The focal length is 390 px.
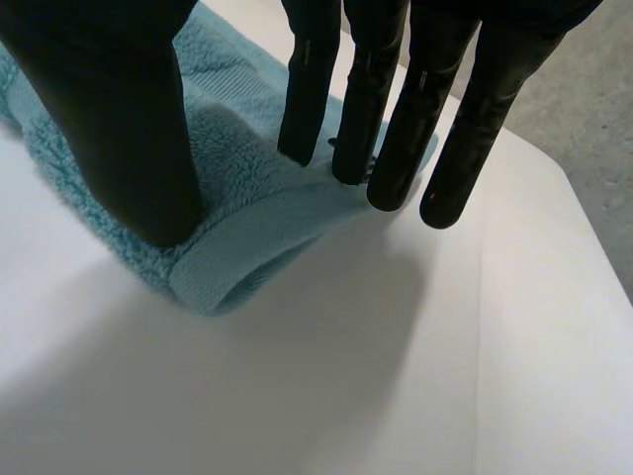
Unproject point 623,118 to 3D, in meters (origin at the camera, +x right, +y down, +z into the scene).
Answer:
(0.412, -0.154, 0.512)

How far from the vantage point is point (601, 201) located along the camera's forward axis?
57.4 cm

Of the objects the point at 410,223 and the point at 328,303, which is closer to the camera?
the point at 328,303

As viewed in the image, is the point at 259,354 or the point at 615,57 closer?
the point at 259,354

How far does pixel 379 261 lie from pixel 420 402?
0.06 meters

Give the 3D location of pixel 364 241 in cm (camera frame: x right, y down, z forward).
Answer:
(2.4, 0.4, 18.0)

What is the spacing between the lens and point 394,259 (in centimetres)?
18.1

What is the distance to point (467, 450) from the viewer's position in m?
0.13

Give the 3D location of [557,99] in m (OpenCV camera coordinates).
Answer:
(0.337, -0.186, 0.532)

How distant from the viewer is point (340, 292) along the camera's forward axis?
15.2 centimetres

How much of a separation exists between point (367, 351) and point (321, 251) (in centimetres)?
4.5

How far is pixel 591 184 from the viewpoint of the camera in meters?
0.57

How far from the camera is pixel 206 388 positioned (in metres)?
0.11

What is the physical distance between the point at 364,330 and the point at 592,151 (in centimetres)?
57.2

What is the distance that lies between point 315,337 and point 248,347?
0.02 meters

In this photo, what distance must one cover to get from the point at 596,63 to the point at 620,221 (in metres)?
0.23

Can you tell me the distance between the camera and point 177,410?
0.325 ft

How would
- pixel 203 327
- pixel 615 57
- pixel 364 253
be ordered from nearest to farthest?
pixel 203 327 < pixel 364 253 < pixel 615 57

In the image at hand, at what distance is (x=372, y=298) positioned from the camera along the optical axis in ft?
0.52

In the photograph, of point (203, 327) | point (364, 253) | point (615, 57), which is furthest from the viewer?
point (615, 57)

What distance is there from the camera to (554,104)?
537 millimetres

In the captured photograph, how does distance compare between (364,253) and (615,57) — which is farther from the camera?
(615,57)

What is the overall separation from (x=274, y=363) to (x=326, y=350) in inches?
0.80
